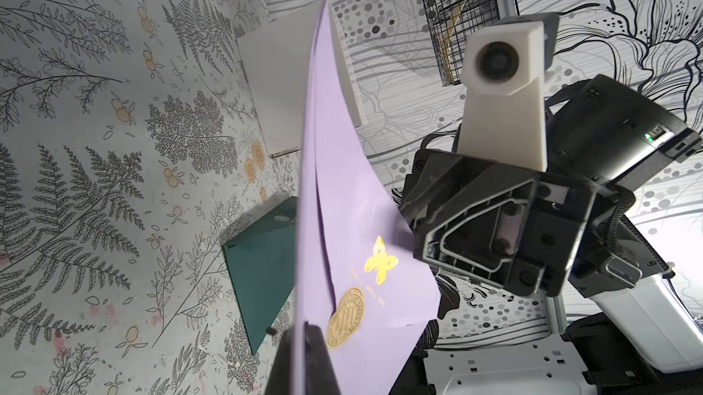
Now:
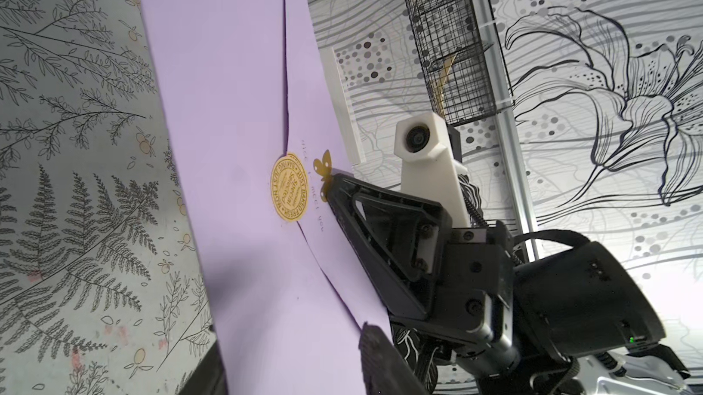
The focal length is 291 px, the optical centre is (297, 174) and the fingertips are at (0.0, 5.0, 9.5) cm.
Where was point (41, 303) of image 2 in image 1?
[12, 288]
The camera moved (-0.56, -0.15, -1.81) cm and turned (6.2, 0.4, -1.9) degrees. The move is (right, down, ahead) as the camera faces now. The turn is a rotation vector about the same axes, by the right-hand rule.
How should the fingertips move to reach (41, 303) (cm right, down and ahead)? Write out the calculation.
Match in image 1: (12, 288)
Lens distortion: small
Corrected for the turn = (12, 288) rotated by (-6.2, -0.4, 1.9) degrees = (-11, 317)
Parallax in x = -11 - 41 = -52 px
Pixels from centre = -11 - 297 = -308 px
Depth = (focal length · move right - pixels from centre · move ahead) / parallax = (291 · (-0.56) - (-308) · (-1.81)) / (-52) = (-162.96 - 557.48) / (-52) = -720.44 / (-52) = 13.9 cm
Right of the camera ≈ -12.3 cm
Down from the camera ≈ 5.7 cm
Offset = (right, down, depth) - fingertips = (-12.3, 5.7, 13.9) - (0.0, 5.0, 9.5) = (-12.3, 0.7, 4.4) cm
Between the fingers? no
